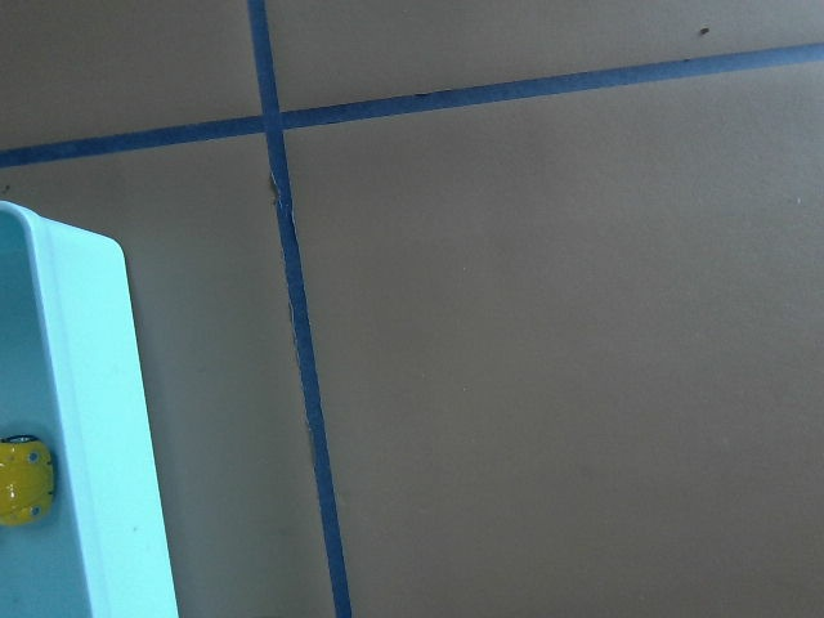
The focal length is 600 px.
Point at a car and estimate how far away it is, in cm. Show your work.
Position in the image: (27, 470)
Opposite edges: (27, 435), (27, 523)
Size in pixels = 523 - 435 = 88 px
Actual size ~ 5.0 cm
Depth = focal length * actual size / size in pixels = 600 * 5.0 / 88 = 34.1 cm
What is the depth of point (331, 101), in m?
0.351
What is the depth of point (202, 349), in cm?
35.8
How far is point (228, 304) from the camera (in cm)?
35.7
